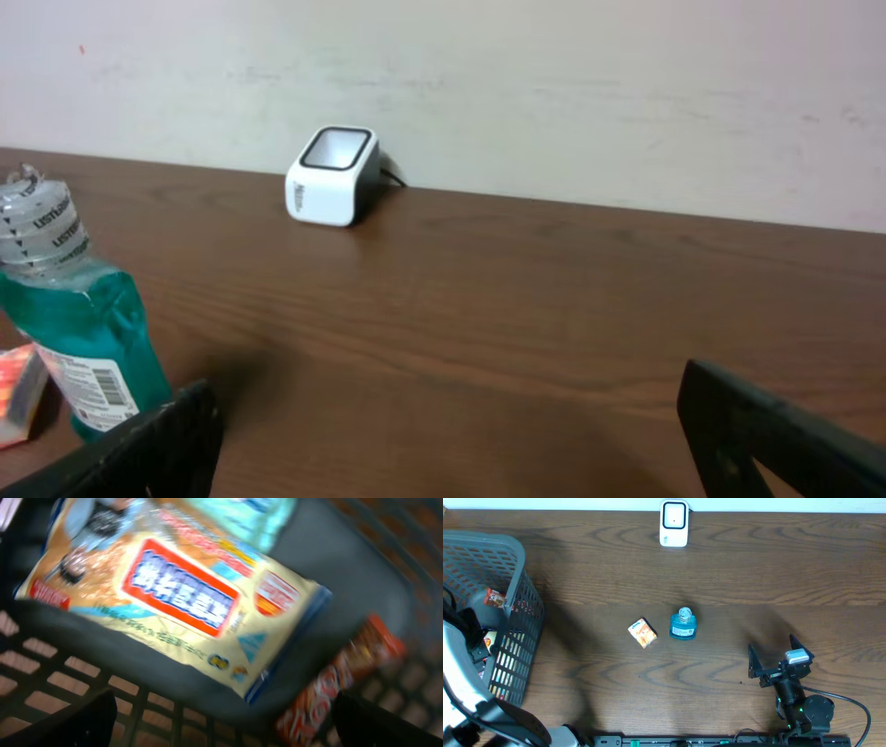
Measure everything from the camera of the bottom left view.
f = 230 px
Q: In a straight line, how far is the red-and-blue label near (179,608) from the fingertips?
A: approximately 9.6cm
